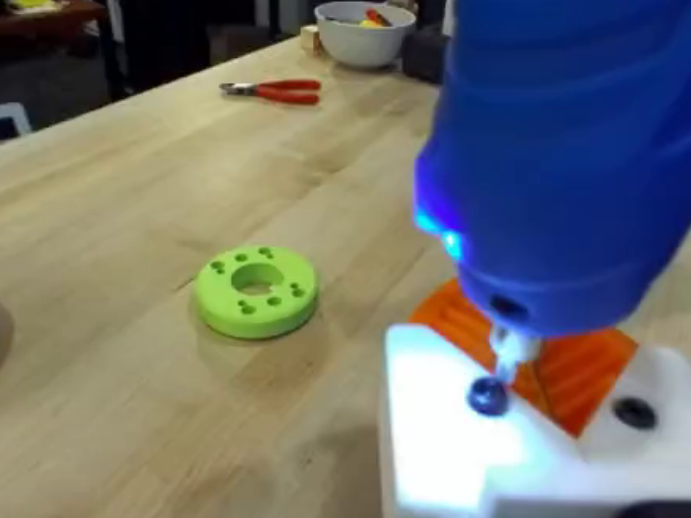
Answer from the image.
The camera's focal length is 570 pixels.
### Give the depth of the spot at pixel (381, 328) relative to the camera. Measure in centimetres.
41.5 cm from the camera.

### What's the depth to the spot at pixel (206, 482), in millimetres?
About 312 mm.

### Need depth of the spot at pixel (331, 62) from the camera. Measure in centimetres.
89.9 cm or so.

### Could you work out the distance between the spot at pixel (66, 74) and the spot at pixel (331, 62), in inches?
Roughly 116.3 in.

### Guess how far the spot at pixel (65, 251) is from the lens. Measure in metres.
It's 0.470 m away.

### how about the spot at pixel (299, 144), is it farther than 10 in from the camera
yes

